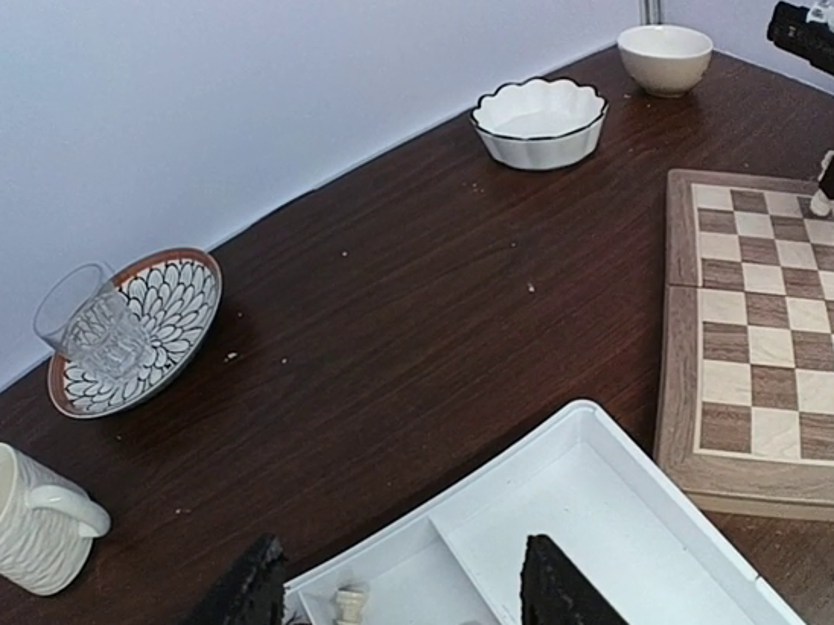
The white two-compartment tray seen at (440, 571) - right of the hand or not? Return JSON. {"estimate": true}
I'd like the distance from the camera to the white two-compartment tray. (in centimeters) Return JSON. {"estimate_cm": 25.1}
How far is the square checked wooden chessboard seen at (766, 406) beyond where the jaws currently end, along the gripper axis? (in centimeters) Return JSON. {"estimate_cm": 12.6}
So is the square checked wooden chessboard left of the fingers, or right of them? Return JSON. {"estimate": "right"}
